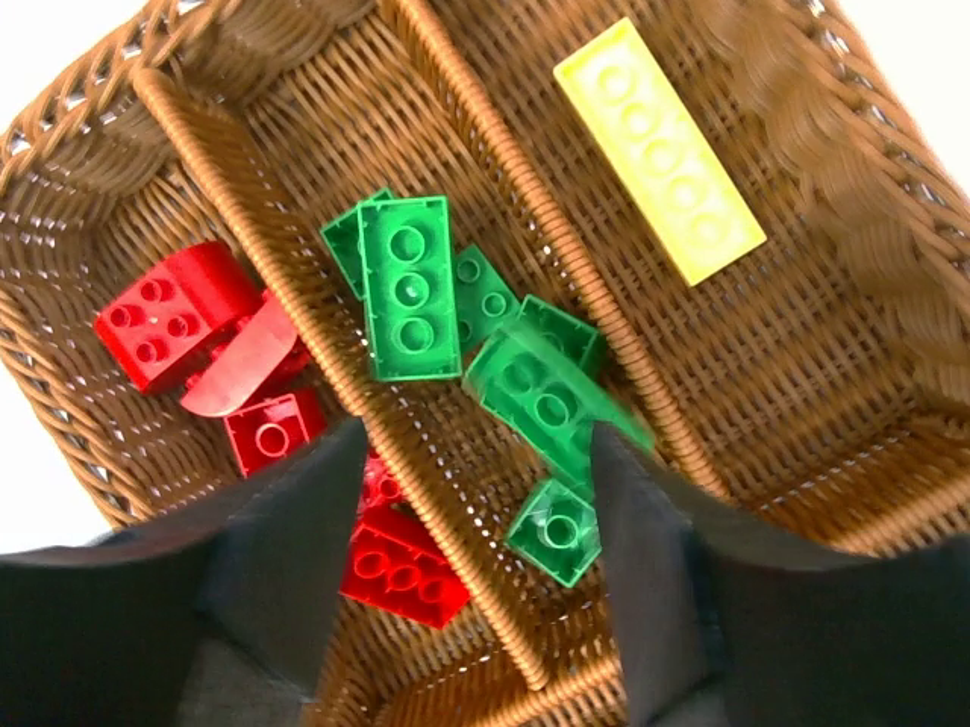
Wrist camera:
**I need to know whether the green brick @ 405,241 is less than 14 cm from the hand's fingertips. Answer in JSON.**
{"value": true}

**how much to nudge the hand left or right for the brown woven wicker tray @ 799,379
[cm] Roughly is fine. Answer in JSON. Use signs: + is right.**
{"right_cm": 12}

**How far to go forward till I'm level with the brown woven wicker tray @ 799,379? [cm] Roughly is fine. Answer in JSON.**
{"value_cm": 6}

